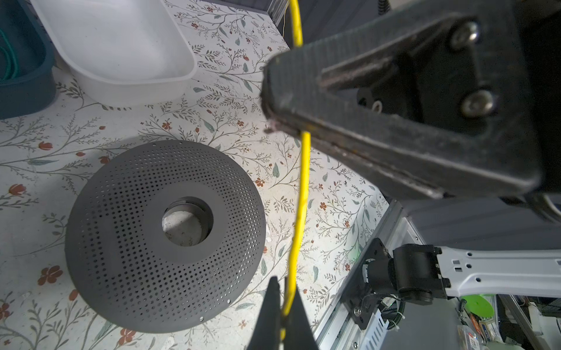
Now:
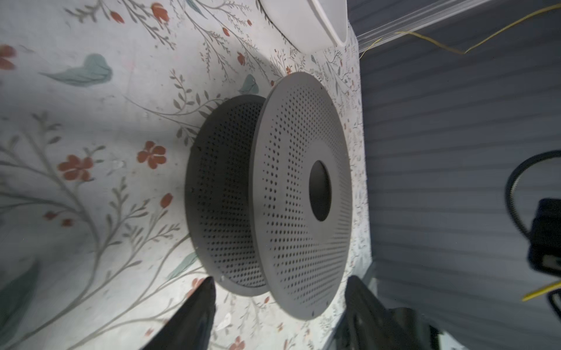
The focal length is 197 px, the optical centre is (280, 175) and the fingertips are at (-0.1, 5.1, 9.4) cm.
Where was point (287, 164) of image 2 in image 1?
[116, 236]
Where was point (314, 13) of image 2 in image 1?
[134, 84]
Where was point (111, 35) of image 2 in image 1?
out of view
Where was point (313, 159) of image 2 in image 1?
[162, 207]
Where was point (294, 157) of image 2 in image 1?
[124, 225]
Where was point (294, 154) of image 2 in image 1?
[125, 223]
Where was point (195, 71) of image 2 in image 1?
[63, 201]
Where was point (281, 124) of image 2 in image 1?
[94, 216]
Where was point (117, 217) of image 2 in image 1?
[38, 324]
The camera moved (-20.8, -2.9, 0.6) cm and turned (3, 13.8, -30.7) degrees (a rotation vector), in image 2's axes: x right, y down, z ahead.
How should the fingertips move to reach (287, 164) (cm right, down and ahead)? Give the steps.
Same point in image 1: (116, 236)
Lens distortion: small
Without the rotation = (116, 236) rotated by (-3, -13.8, 30.7) degrees = (-3, 130)
Disparity in x = -3 − 287 = -290 px
Pixels from centre = -3 − 280 = -283 px
Depth = (focal length × move right − pixels from centre × move ahead) ÷ disparity = (197 × (-20.8) − (-283) × 0.6) ÷ (-290) = (-4097.6 − (-169.8)) ÷ (-290) = -3927.8 ÷ (-290) = 13.5 cm
Right of the camera = (x − centre x) × depth ÷ focal length = (287 − 280) × 13.5 ÷ 197 = 0.5 cm
Down from the camera = (y − centre y) × depth ÷ focal length = (164 − 175) × 13.5 ÷ 197 = -0.8 cm
From the fingertips = (right, down, depth) − fingertips = (0.5, -0.8, 13.5) − (-0.1, 5.1, 9.4) = (0.6, -5.9, 4.1) cm
If I closed now, would that point be between the fingertips? no
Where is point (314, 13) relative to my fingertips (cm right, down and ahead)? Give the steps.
Same point in image 1: (134, 84)
Lens distortion: small
Without the rotation = (134, 84) rotated by (-3, -13.8, 30.7) degrees = (137, -5)
Disparity in x = 137 − 314 = -177 px
Pixels from centre = 137 − 280 = -143 px
Depth = (focal length × move right − pixels from centre × move ahead) ÷ disparity = (197 × (-20.8) − (-143) × 0.6) ÷ (-177) = (-4097.6 − (-85.8)) ÷ (-177) = -4011.8 ÷ (-177) = 22.7 cm
Right of the camera ≈ 3.9 cm
Down from the camera ≈ -17.5 cm
From the fingertips = (right, down, depth) − fingertips = (3.9, -17.5, 22.7) − (-0.1, 5.1, 9.4) = (4.0, -22.6, 13.3) cm
If I closed now, would that point be between the fingertips? no
